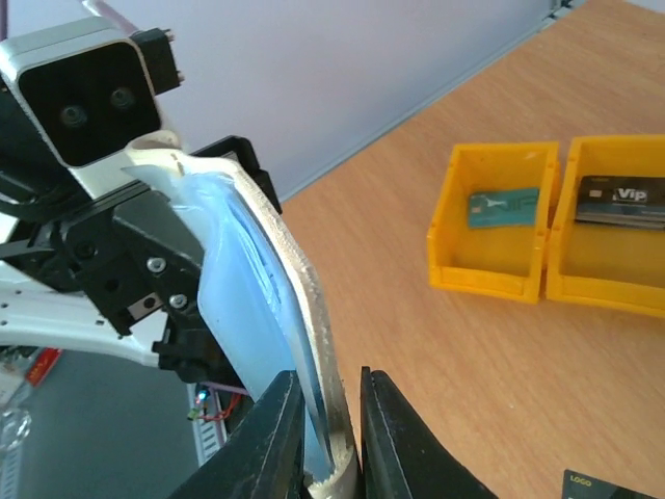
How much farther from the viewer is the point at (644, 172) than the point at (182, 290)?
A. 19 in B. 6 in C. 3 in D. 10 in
D. 10 in
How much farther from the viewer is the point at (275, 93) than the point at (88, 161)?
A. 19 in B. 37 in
A. 19 in
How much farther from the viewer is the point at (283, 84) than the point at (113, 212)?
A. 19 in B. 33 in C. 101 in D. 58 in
A. 19 in
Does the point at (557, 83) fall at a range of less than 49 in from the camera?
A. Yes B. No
A. Yes
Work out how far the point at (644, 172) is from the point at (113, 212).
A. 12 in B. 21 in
B. 21 in
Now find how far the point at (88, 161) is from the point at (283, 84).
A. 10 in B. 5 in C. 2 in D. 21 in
D. 21 in
